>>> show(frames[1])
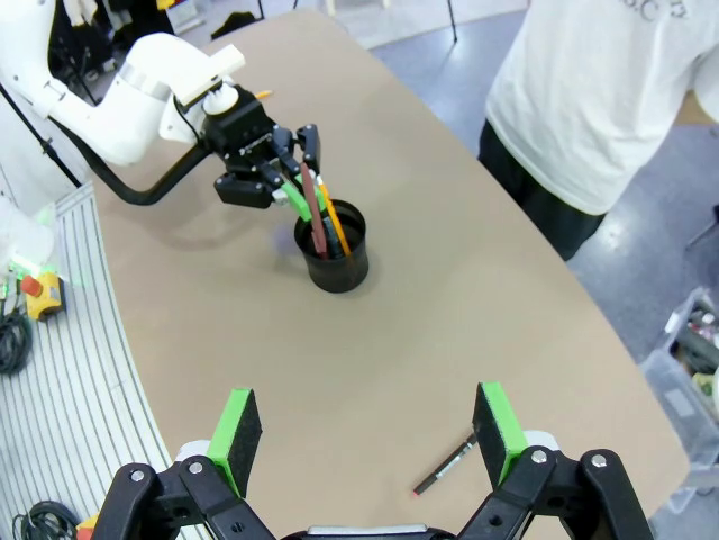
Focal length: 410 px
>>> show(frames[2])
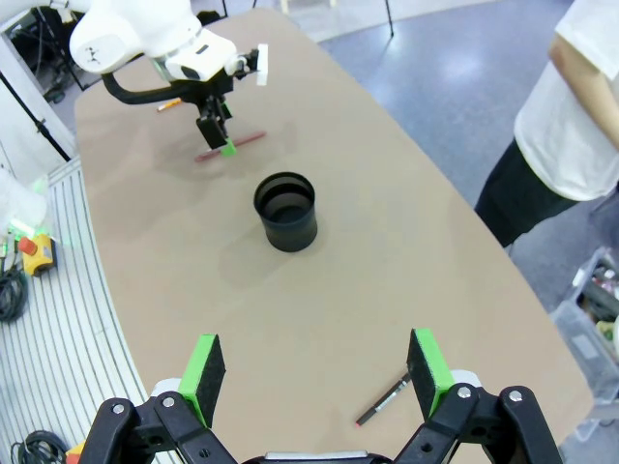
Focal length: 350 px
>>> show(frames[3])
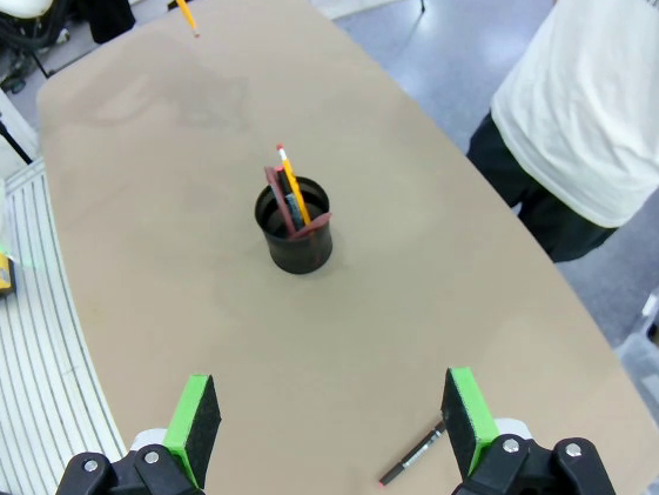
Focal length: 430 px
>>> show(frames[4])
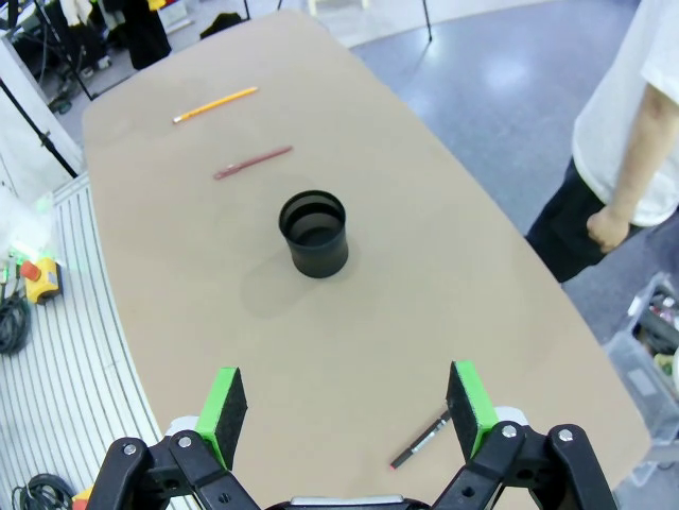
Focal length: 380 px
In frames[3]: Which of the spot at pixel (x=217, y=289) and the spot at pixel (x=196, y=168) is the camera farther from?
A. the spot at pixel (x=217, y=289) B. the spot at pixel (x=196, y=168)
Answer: B. the spot at pixel (x=196, y=168)
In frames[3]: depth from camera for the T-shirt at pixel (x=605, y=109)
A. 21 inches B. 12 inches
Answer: A. 21 inches
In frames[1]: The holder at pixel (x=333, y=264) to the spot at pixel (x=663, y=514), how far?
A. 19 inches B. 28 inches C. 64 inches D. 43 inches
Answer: C. 64 inches
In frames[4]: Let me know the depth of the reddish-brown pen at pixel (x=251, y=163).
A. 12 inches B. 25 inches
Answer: B. 25 inches
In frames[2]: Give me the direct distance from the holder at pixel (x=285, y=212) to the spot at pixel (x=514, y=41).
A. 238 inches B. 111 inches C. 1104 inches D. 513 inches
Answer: B. 111 inches
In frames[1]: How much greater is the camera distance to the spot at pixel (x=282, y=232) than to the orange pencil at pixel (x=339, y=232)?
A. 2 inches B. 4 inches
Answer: B. 4 inches
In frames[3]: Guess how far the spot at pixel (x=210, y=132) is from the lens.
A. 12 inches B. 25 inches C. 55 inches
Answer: B. 25 inches
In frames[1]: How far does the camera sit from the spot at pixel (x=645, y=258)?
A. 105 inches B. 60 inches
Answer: B. 60 inches
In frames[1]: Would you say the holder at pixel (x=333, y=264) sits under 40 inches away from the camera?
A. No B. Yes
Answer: B. Yes
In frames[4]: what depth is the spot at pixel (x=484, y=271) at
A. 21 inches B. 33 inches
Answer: A. 21 inches
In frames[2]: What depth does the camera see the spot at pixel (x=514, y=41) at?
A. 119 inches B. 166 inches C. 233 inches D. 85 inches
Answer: D. 85 inches
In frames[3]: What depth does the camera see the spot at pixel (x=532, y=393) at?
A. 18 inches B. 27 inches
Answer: A. 18 inches
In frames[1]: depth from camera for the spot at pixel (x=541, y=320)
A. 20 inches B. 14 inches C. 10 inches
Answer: A. 20 inches
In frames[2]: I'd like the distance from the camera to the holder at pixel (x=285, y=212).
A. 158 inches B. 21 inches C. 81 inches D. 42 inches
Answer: B. 21 inches
